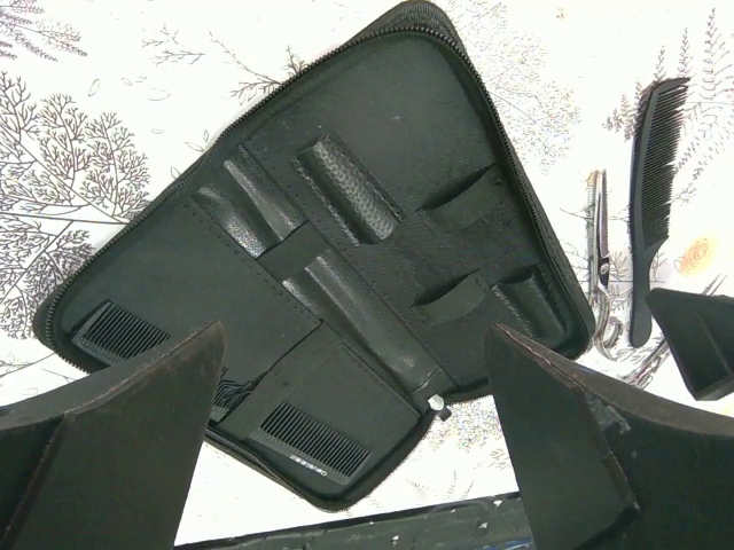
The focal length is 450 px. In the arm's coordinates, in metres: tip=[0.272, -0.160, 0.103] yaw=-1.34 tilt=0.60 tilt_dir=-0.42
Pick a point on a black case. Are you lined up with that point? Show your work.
Black case: at (360, 226)
Where the gripper would land if it went straight down: (293, 257)
Error right in the picture ≈ 0.029 m
Error up in the picture ≈ 0.017 m
Picture right, in the arm's axes = (cos(yaw), sin(yaw)) = (cos(-1.34), sin(-1.34)) = (0.229, -0.973)
Picture up, in the arm's axes = (-sin(yaw), cos(yaw)) = (0.973, 0.229)
Move = error right × picture right + error up × picture up = 0.029 × (0.229, -0.973) + 0.017 × (0.973, 0.229) = (0.023, -0.024) m
New position = tip + move = (0.272, -0.160) + (0.023, -0.024) = (0.295, -0.184) m
Length of the move = √(0.023² + (-0.024)²) = 0.033 m
Lined up (within 0.02 m)? 0.033 ≥ 0.02, so no
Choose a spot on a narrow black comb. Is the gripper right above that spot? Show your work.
Narrow black comb: at (661, 115)
Where the gripper would land if it went straight down: (293, 257)
Error right in the picture ≈ 0.231 m
Error up in the picture ≈ 0.061 m
Picture right, in the arm's axes = (cos(yaw), sin(yaw)) = (cos(-1.34), sin(-1.34)) = (0.229, -0.973)
Picture up, in the arm's axes = (-sin(yaw), cos(yaw)) = (0.973, 0.229)
Move = error right × picture right + error up × picture up = 0.231 × (0.229, -0.973) + 0.061 × (0.973, 0.229) = (0.112, -0.211) m
New position = tip + move = (0.272, -0.160) + (0.112, -0.211) = (0.384, -0.371) m
Length of the move = √(0.112² + (-0.211)²) = 0.239 m
Lined up (within 0.02 m)? 0.239 ≥ 0.02, so no
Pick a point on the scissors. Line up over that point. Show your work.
Scissors: at (608, 323)
Where the gripper would land if it went straight down: (293, 257)
Error right in the picture ≈ 0.240 m
Error up in the picture ≈ -0.088 m
Picture right, in the arm's axes = (cos(yaw), sin(yaw)) = (cos(-1.34), sin(-1.34)) = (0.229, -0.973)
Picture up, in the arm's axes = (-sin(yaw), cos(yaw)) = (0.973, 0.229)
Move = error right × picture right + error up × picture up = 0.240 × (0.229, -0.973) + (-0.088) × (0.973, 0.229) = (-0.031, -0.254) m
New position = tip + move = (0.272, -0.160) + (-0.031, -0.254) = (0.241, -0.414) m
Length of the move = √((-0.031)² + (-0.254)²) = 0.256 m
Lined up before the move (within 0.02 m)? 0.256 ≥ 0.02, so no
